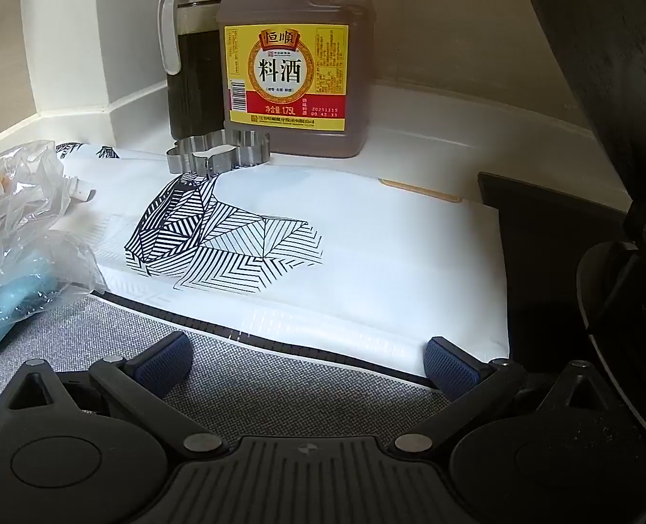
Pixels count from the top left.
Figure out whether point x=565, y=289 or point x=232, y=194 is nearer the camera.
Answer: point x=565, y=289
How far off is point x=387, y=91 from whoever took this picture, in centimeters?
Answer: 35.6
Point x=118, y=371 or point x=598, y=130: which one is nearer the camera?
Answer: point x=118, y=371
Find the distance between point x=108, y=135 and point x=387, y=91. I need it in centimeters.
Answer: 30.8
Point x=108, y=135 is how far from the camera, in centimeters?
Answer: 31.8
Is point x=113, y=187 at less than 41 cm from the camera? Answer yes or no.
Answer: Yes.
